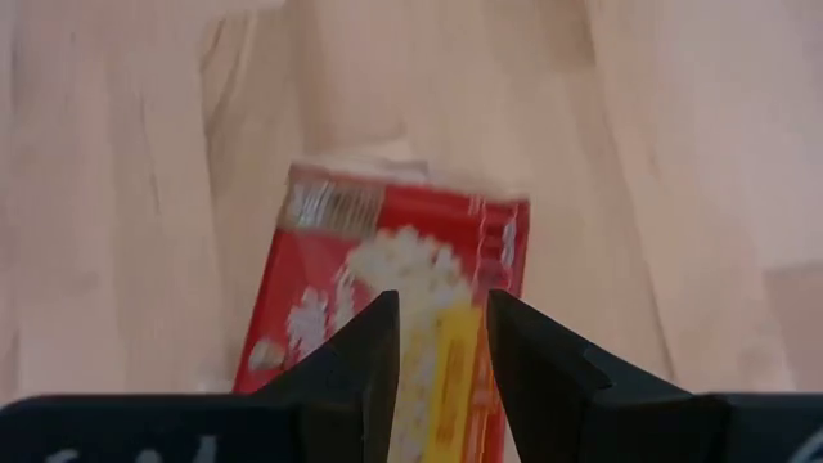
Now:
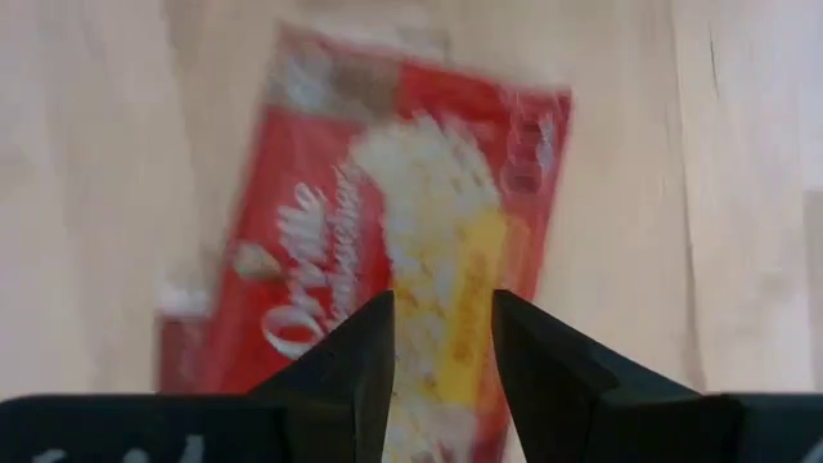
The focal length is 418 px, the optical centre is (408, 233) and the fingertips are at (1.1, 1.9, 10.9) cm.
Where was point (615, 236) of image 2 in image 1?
[585, 320]
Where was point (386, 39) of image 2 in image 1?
[377, 170]
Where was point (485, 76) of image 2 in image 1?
[457, 191]
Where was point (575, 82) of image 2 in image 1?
[532, 190]
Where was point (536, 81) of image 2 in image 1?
[500, 191]
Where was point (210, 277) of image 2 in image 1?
[230, 373]
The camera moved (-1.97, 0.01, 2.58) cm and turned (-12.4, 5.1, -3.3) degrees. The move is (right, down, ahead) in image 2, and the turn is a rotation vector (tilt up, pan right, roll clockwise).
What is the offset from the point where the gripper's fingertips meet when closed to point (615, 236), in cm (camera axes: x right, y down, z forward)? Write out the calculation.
Match in image 1: (585, 320)
Lens distortion: small
Corrected for the turn = (585, 320) rotated by (12.4, -5.1, 3.3) degrees = (537, 235)
Shift in x = 537 - 615 = -78 px
Pixels from centre = 537 - 408 = 129 px
Depth = (focal length * move right - pixels from centre * move ahead) / shift = (418 * (-1.97) - 129 * 2.58) / (-78) = (-823.46 - 332.82) / (-78) = -1156.28 / (-78) = 14.8 cm
Right of the camera = (x - centre x) * depth / focal length = (615 - 408) * 14.8 / 418 = 7.3 cm
Down from the camera = (y - centre y) * depth / focal length = (236 - 233) * 14.8 / 418 = 0.1 cm
From the fingertips = (right, down, depth) - fingertips = (7.3, 0.1, 14.8) - (1.1, 1.9, 10.9) = (6.2, -1.8, 3.9) cm
Is that point where the fingertips would close? no
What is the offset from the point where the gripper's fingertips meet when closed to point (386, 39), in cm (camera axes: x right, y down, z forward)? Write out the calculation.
Match in image 1: (377, 170)
Lens distortion: small
Corrected for the turn = (377, 170) rotated by (12.4, -5.1, 3.3) degrees = (343, 69)
Shift in x = 343 - 386 = -43 px
Pixels from centre = 343 - 408 = -65 px
Depth = (focal length * move right - pixels from centre * move ahead) / shift = (418 * (-1.97) - (-65) * 2.58) / (-43) = (-823.46 - (-167.7)) / (-43) = -655.76 / (-43) = 15.3 cm
Right of the camera = (x - centre x) * depth / focal length = (386 - 408) * 15.3 / 418 = -0.8 cm
Down from the camera = (y - centre y) * depth / focal length = (39 - 233) * 15.3 / 418 = -7.1 cm
From the fingertips = (right, down, depth) - fingertips = (-0.8, -7.1, 15.3) - (1.1, 1.9, 10.9) = (-1.9, -9.0, 4.4) cm
Is that point where the fingertips would close? no
